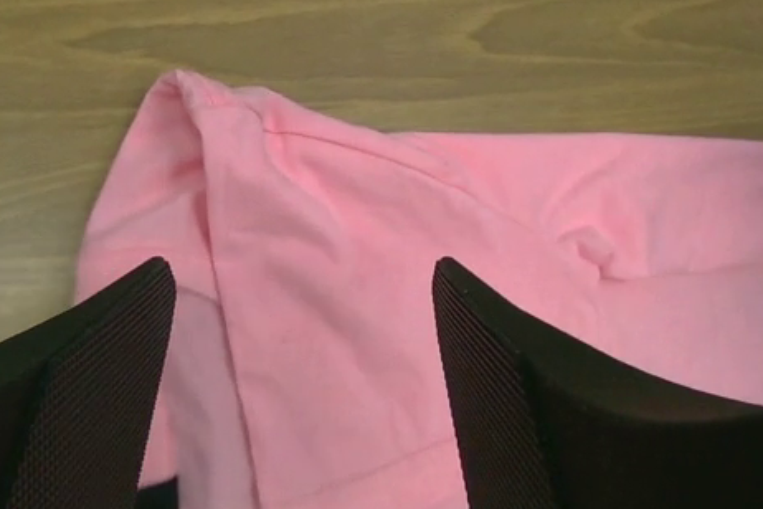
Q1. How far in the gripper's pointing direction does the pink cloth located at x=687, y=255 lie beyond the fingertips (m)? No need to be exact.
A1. 0.11 metres

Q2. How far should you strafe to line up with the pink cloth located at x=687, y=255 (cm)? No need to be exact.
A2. 20 centimetres to the right

